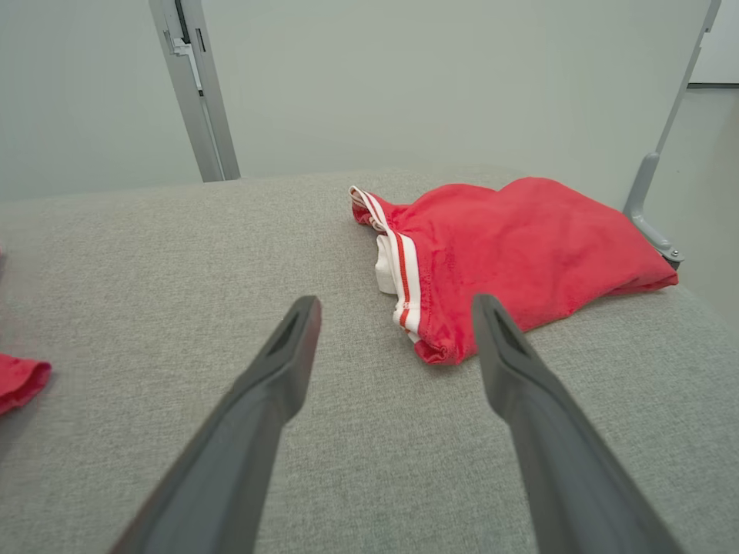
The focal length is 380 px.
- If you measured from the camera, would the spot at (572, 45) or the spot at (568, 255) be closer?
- The spot at (568, 255) is closest.
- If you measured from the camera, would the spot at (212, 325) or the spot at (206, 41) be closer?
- The spot at (212, 325) is closest.
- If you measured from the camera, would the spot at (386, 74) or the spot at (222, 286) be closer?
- The spot at (222, 286) is closest.
